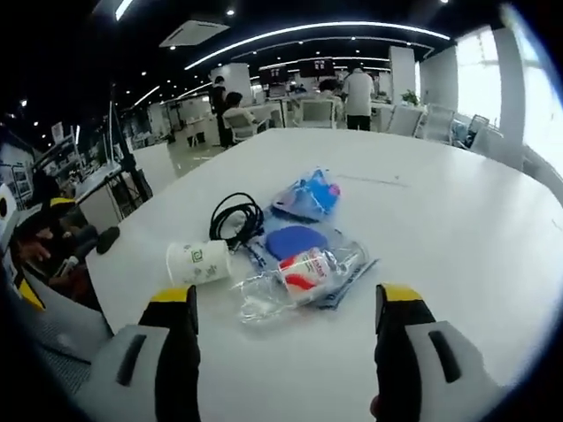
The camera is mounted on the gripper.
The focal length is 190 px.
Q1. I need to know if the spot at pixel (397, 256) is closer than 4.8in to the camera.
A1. Nope.

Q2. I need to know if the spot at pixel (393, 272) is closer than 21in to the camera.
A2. Yep.

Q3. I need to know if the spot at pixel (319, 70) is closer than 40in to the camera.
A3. Nope.

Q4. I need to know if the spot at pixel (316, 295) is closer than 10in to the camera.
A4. Yep.

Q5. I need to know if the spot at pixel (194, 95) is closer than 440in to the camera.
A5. Yep.

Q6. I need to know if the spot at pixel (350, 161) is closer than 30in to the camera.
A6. Yep.

